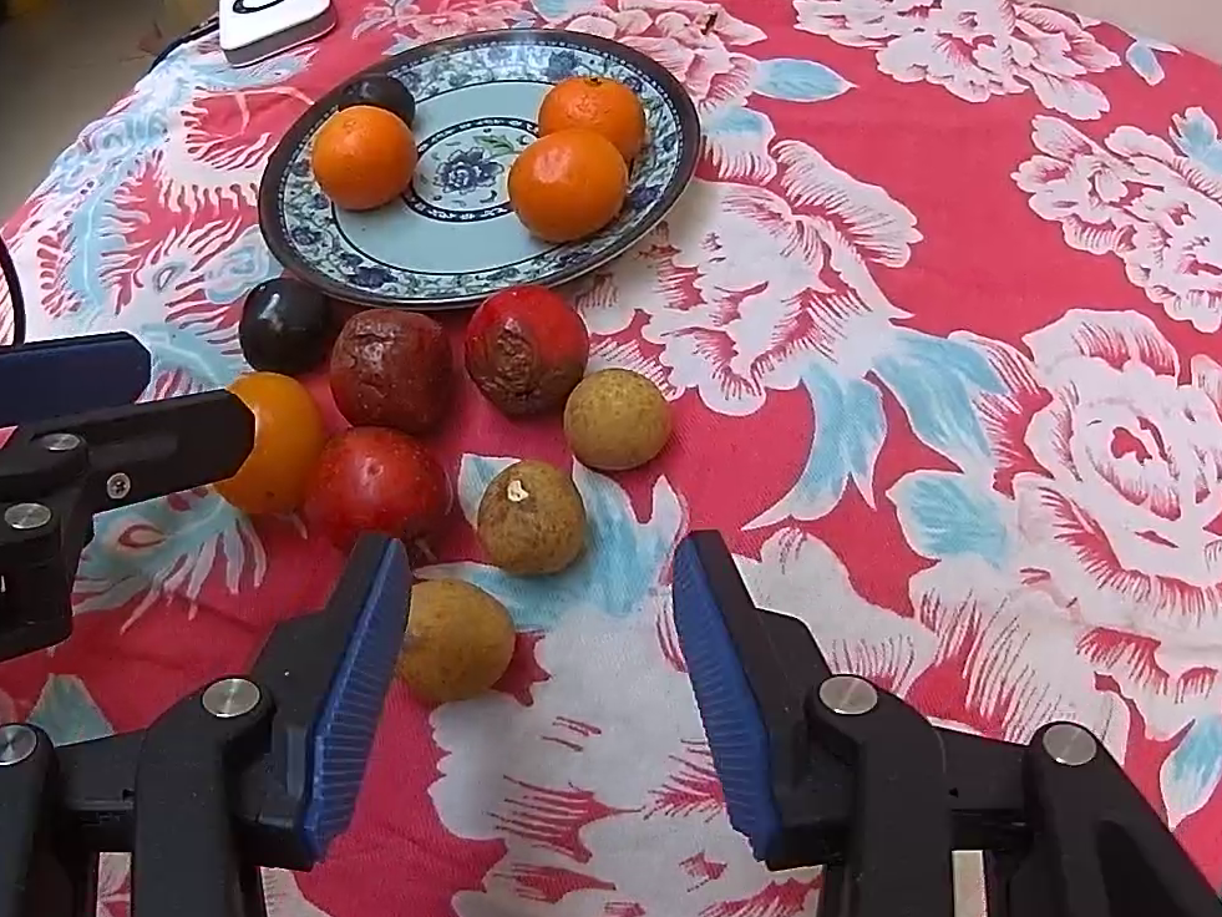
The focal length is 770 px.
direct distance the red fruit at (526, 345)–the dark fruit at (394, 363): 3.2 cm
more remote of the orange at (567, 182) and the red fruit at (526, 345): the orange
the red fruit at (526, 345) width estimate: 2.9 cm
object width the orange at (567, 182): 3.4 cm
